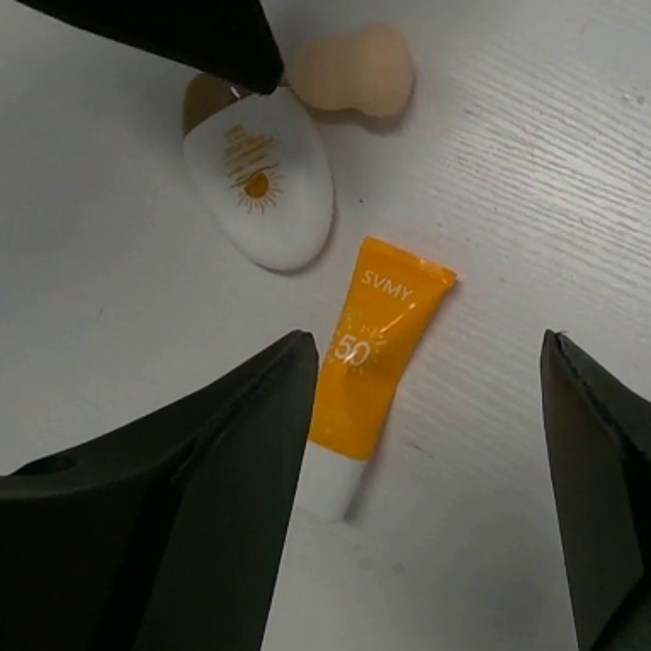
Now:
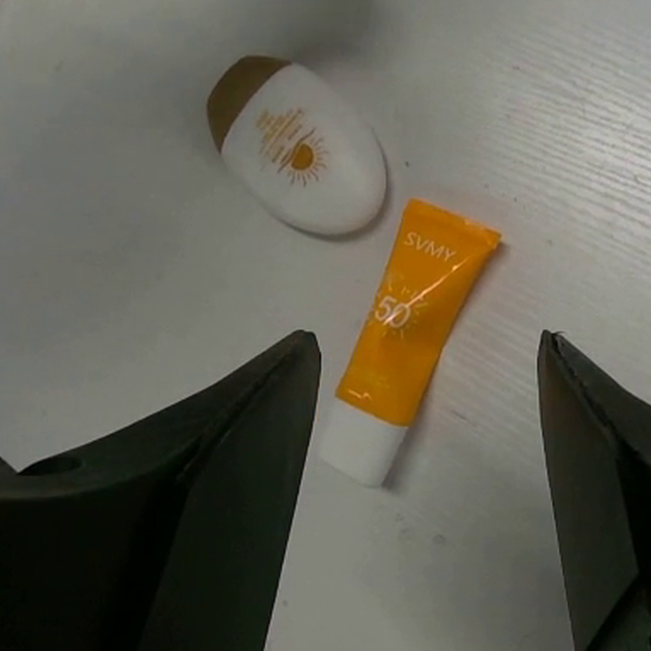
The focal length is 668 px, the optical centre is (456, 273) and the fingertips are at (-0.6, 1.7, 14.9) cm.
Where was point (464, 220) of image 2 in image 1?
[420, 259]
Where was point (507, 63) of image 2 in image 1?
[460, 107]
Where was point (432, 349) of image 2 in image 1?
[390, 384]
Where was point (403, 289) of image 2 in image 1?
[363, 327]
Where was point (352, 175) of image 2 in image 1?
[303, 210]
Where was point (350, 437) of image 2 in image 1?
[314, 474]
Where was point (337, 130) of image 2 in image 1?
[295, 162]
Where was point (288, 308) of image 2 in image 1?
[238, 341]
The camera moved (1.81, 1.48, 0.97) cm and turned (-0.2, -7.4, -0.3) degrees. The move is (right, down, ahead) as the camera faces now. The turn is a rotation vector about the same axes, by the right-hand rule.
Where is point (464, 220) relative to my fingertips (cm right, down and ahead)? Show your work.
In image 1: (420, 259)
Lens distortion: small
With the camera's turn undone = (420, 259) rotated by (0.2, 7.4, 0.3) degrees = (506, 257)
Parallax in x = 506 - 464 = 42 px
Pixels from centre = 506 - 456 = 50 px
Depth = (focal length * move right - pixels from centre * move ahead) / parallax = (668 * 1.81 - 50 * 0.97) / 42 = (1209.08 - 48.5) / 42 = 1160.58 / 42 = 27.6 cm
Right of the camera = (x - centre x) * depth / focal length = (464 - 456) * 27.6 / 668 = 0.3 cm
Down from the camera = (y - centre y) * depth / focal length = (220 - 273) * 27.6 / 668 = -2.2 cm
Offset = (right, down, depth) - fingertips = (0.3, -2.2, 27.6) - (-0.6, 1.7, 14.9) = (0.9, -3.9, 12.7) cm
Between the fingers? no
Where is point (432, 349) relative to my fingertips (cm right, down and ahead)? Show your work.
In image 1: (390, 384)
Lens distortion: small
With the camera's turn undone = (390, 384) rotated by (0.2, 7.4, 0.3) degrees = (476, 381)
Parallax in x = 476 - 432 = 44 px
Pixels from centre = 476 - 456 = 20 px
Depth = (focal length * move right - pixels from centre * move ahead) / parallax = (668 * 1.81 - 20 * 0.97) / 44 = (1209.08 - 19.4) / 44 = 1189.68 / 44 = 27.0 cm
Right of the camera = (x - centre x) * depth / focal length = (432 - 456) * 27.0 / 668 = -1.0 cm
Down from the camera = (y - centre y) * depth / focal length = (349 - 273) * 27.0 / 668 = 3.1 cm
Offset = (right, down, depth) - fingertips = (-1.0, 3.1, 27.0) - (-0.6, 1.7, 14.9) = (-0.4, 1.4, 12.1) cm
Between the fingers? no
